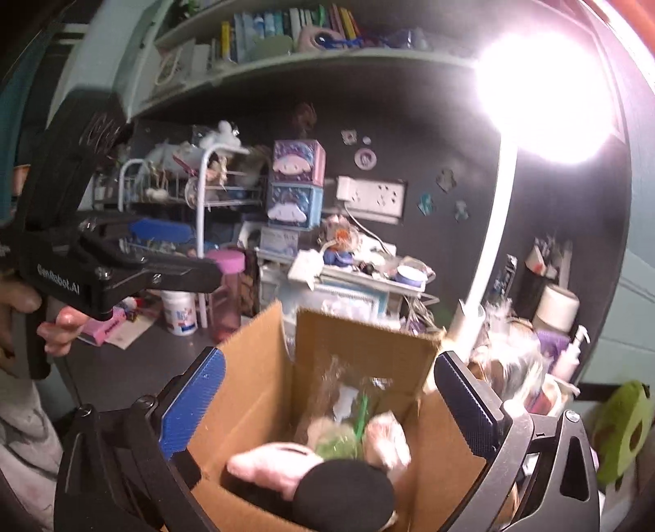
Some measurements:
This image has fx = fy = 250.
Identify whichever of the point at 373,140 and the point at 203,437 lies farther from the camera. the point at 373,140
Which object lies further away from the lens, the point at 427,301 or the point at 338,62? the point at 427,301
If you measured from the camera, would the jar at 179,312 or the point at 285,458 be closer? the point at 285,458
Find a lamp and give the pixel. 483,262
